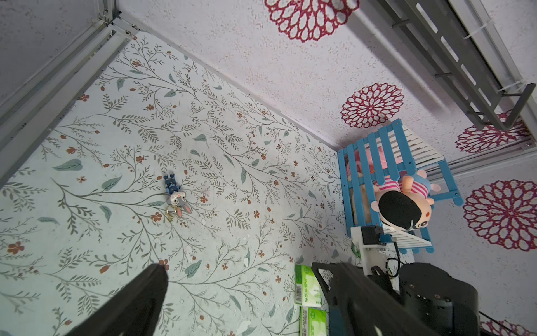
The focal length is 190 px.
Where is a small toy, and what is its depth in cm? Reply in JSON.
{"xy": [176, 201], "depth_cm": 33.4}
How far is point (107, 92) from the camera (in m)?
0.365
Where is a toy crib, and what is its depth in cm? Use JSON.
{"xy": [403, 146], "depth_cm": 52.1}
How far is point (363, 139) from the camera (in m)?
0.643
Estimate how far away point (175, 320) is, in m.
0.286
